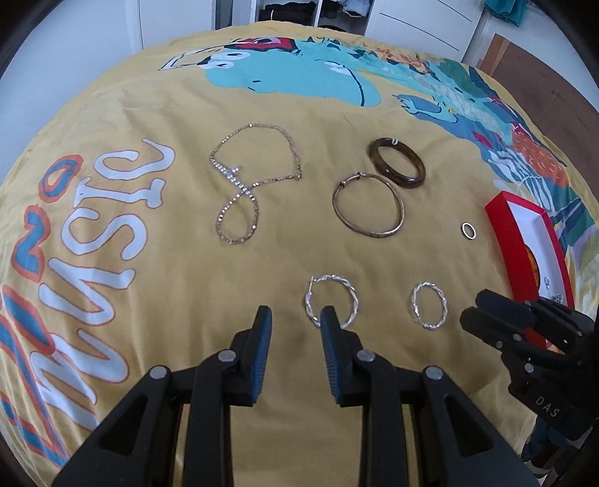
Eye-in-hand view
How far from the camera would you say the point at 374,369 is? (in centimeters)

7.0 centimeters or so.

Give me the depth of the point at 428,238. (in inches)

Approximately 7.5 inches.

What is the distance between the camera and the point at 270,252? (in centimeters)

I'd estimate 16.1 centimeters.

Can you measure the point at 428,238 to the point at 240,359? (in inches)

I'd say 7.6 inches.

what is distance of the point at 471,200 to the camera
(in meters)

Somewhere near 0.229 meters.

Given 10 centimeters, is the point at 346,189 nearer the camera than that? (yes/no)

no

